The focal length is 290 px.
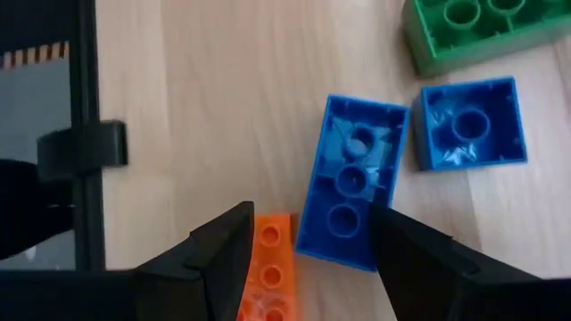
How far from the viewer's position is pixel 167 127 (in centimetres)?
15.7

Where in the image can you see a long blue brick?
(352, 191)

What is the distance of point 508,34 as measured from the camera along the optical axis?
0.11m

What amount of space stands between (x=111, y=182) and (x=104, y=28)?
0.10 meters

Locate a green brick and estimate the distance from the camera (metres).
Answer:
(473, 31), 0.114 metres

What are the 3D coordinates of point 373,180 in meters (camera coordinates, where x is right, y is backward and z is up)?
(0.034, -0.113, -0.007)

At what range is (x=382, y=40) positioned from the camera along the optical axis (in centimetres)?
13.8

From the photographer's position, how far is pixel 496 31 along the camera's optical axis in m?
0.11

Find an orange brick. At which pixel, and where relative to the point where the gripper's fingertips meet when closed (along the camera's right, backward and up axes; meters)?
(269, 262), offset (-0.018, -0.009, -0.023)

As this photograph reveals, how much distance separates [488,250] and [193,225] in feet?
0.45

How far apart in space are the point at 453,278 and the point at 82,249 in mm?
181

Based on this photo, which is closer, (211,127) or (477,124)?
(477,124)

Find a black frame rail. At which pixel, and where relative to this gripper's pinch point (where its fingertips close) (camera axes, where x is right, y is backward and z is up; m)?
[85, 134], offset (-0.125, -0.053, 0.034)

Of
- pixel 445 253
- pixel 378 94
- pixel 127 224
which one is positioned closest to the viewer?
pixel 445 253

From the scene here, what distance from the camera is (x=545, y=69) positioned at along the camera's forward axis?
122mm

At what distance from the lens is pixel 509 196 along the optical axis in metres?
0.12

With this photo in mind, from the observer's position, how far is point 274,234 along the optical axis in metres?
0.12

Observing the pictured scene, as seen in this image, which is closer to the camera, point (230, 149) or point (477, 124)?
point (477, 124)

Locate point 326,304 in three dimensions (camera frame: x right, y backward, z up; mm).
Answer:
(18, -131, -65)

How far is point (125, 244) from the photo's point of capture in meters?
0.15

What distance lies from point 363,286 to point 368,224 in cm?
4.1

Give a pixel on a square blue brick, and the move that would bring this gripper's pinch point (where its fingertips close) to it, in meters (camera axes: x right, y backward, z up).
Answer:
(468, 126), offset (0.060, -0.001, 0.032)
